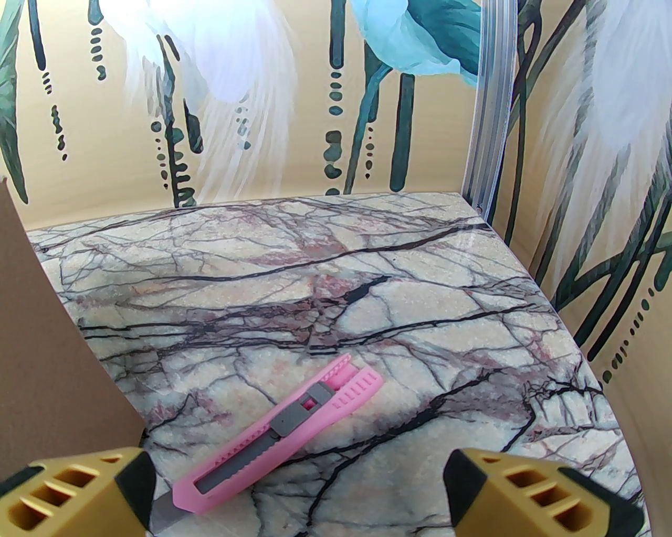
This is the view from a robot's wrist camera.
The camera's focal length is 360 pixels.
Compute the depth of the point at (233, 521) in camera coordinates. In cm, please. Round it. Format: JSON Answer: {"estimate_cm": 15}
Compute the depth of the point at (184, 44) in camera coordinates. In cm, please. Round it. Format: JSON Answer: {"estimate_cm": 32}
Compute the depth of the pink utility knife at (279, 436) in camera coordinates. In cm, please. Round it. Format: JSON Answer: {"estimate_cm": 18}
